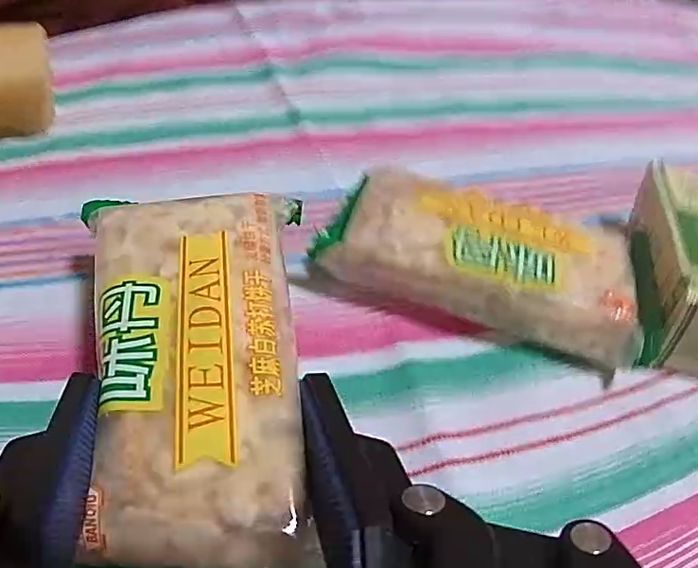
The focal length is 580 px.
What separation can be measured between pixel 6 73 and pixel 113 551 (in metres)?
0.206

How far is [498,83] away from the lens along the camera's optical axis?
0.284m

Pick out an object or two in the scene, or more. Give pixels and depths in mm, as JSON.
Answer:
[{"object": "Weidan snack pack", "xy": [192, 378], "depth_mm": 110}]

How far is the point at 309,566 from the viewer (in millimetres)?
97

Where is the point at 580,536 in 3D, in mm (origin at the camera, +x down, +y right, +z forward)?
(38, 37, 78)

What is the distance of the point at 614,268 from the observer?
0.166 meters

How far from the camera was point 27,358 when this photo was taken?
0.145 metres

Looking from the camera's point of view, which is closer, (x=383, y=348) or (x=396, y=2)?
(x=383, y=348)

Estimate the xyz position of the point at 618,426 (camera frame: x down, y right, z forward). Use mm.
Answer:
(40, 78, 149)

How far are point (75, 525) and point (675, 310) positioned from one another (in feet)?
0.522

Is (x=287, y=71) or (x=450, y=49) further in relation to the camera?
(x=450, y=49)

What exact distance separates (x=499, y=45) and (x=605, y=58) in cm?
7.7

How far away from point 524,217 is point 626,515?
3.72 inches

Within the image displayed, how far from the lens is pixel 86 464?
3.74 inches

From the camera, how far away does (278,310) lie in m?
0.124

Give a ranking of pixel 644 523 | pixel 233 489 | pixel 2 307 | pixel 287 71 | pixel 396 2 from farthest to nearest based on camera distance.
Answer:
pixel 396 2 → pixel 287 71 → pixel 2 307 → pixel 644 523 → pixel 233 489

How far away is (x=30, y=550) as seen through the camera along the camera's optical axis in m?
0.064

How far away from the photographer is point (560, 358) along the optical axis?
0.166m
